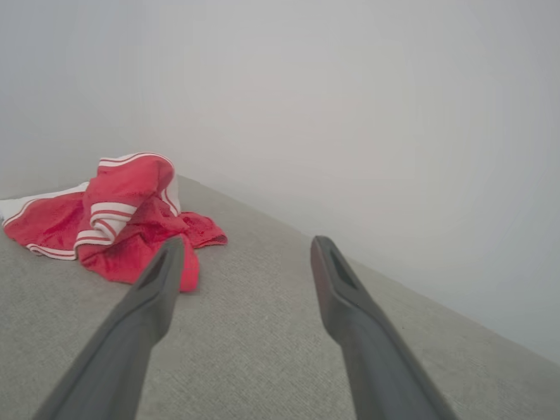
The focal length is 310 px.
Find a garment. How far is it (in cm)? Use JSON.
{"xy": [101, 222], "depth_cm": 29.2}
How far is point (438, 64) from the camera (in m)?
0.380
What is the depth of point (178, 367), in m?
0.236
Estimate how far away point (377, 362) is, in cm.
6.5
